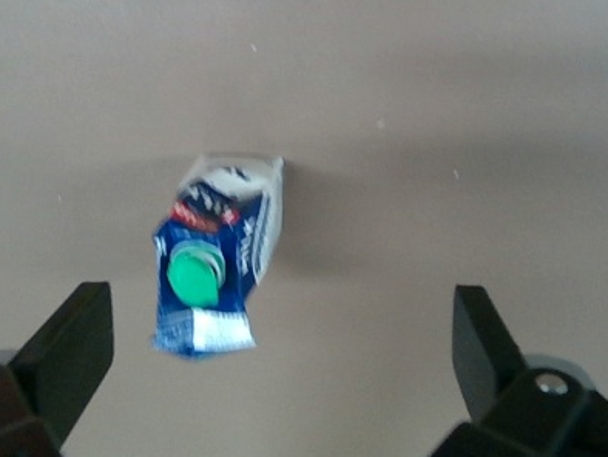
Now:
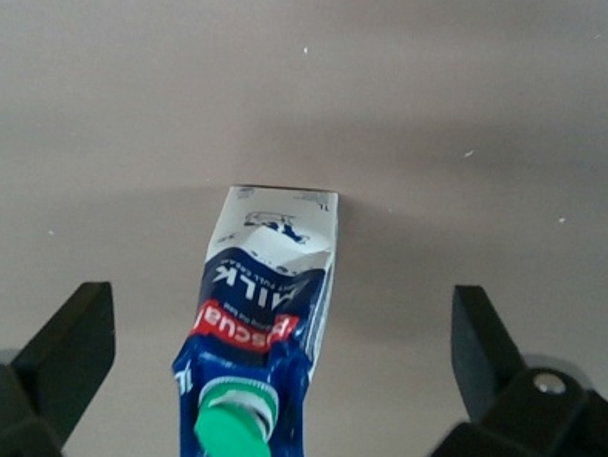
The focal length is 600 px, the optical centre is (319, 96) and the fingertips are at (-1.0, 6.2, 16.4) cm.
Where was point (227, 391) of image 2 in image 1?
[189, 248]
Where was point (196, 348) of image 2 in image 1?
[169, 226]
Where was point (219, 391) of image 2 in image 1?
[184, 249]
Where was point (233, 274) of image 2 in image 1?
[197, 193]
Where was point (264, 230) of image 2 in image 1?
[220, 170]
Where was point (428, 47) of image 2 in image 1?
[346, 44]
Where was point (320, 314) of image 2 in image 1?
[263, 232]
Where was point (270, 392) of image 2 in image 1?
[219, 254]
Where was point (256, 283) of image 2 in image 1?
[213, 201]
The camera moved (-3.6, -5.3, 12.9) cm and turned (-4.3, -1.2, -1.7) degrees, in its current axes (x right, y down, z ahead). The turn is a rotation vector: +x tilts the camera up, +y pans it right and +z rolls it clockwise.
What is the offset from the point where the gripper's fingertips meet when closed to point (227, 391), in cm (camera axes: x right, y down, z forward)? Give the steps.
Match in image 1: (189, 248)
Lens distortion: small
Without the rotation = (189, 248) rotated by (4.3, 1.2, 1.7) degrees = (200, 197)
Parallax in y = 197 - 391 = -194 px
Pixels from centre = 197 - 96 = 101 px
Depth = (focal length * move down - pixels from centre * move ahead) / parallax = (600 * (-5.3) - 101 * 12.9) / (-194) = (-3180 - 1302.9) / (-194) = -4482.9 / (-194) = 23.1 cm
Right of the camera ≈ -3.6 cm
Down from the camera ≈ 11.5 cm
From the fingertips = (right, down, depth) - fingertips = (-3.6, 11.5, 23.1) - (-1.0, 6.2, 16.4) = (-2.6, 5.3, 6.7) cm
If I closed now, would that point be between the fingertips? no
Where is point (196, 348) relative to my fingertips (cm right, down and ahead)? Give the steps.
Match in image 1: (169, 226)
Lens distortion: small
Without the rotation = (169, 226) rotated by (4.3, 1.2, 1.7) degrees = (181, 175)
Parallax in y = 175 - 348 = -173 px
Pixels from centre = 175 - 96 = 79 px
Depth = (focal length * move down - pixels from centre * move ahead) / parallax = (600 * (-5.3) - 79 * 12.9) / (-173) = (-3180 - 1019.1) / (-173) = -4199.1 / (-173) = 24.3 cm
Right of the camera = (x - centre x) * depth / focal length = (196 - 319) * 24.3 / 600 = -5.0 cm
Down from the camera = (y - centre y) * depth / focal length = (348 - 96) * 24.3 / 600 = 10.2 cm
From the fingertips = (right, down, depth) - fingertips = (-5.0, 10.2, 24.3) - (-1.0, 6.2, 16.4) = (-4.0, 4.0, 7.9) cm
If I closed now, would that point be between the fingertips? no
